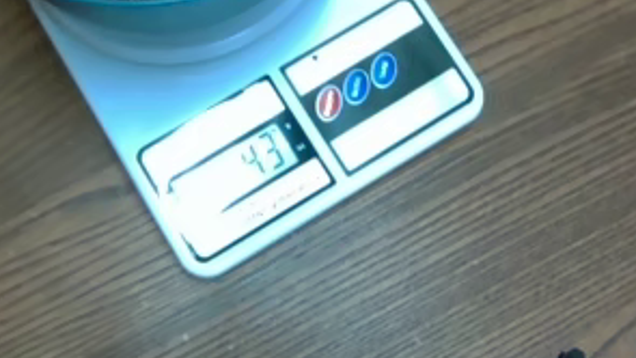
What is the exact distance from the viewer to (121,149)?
29.5cm

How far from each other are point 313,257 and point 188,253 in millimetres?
56

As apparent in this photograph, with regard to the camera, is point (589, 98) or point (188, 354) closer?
point (188, 354)

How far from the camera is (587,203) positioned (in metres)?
0.330

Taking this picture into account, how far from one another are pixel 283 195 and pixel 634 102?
16.8cm

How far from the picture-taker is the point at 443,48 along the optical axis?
0.320m

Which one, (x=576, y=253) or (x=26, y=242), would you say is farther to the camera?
(x=576, y=253)

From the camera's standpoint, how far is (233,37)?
0.973ft

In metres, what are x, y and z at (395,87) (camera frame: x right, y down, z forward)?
(0.033, -0.040, 0.315)

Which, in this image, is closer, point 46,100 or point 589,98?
point 46,100

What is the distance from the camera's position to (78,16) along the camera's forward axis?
260mm

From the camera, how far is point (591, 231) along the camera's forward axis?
327 millimetres

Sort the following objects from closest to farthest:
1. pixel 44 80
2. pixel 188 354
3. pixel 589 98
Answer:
pixel 188 354 < pixel 44 80 < pixel 589 98

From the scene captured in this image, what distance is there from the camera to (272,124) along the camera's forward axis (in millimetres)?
305

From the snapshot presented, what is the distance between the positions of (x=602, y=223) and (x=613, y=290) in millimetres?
29

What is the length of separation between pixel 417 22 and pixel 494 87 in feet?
0.162

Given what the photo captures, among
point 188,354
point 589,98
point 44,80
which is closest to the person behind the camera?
point 188,354

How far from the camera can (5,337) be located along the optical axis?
29.3cm

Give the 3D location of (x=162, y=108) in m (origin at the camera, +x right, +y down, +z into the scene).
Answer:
(-0.068, -0.031, 0.299)

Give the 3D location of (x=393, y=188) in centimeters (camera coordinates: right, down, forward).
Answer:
(3.2, 0.4, 32.3)

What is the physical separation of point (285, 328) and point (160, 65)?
12.7 cm

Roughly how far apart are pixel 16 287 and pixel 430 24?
0.719 ft

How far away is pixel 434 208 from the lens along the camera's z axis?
12.72 inches
